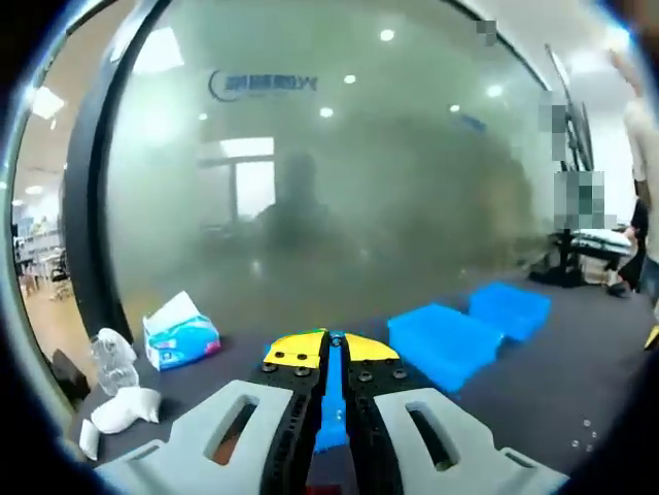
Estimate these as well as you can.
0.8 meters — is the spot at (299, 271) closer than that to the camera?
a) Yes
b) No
a)
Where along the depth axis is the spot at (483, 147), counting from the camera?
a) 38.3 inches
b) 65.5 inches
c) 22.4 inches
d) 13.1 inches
c)
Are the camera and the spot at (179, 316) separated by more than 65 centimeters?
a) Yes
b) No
b)
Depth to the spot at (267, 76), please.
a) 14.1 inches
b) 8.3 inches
a)
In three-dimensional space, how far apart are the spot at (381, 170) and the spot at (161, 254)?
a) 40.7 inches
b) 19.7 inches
b)
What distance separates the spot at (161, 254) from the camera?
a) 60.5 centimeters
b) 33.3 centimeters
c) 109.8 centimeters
b)
